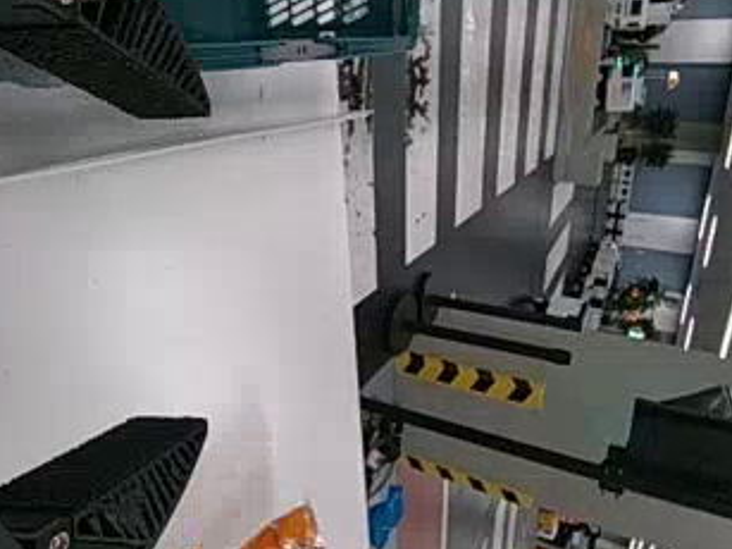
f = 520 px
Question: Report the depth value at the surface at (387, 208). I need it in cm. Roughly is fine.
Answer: 244cm

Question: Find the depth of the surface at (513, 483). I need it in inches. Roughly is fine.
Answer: 105in

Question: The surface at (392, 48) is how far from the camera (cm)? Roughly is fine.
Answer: 39cm

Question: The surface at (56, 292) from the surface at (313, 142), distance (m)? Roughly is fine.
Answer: 0.31m

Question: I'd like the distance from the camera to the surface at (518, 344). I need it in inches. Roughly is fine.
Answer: 95in

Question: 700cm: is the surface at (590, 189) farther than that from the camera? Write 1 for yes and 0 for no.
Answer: 1

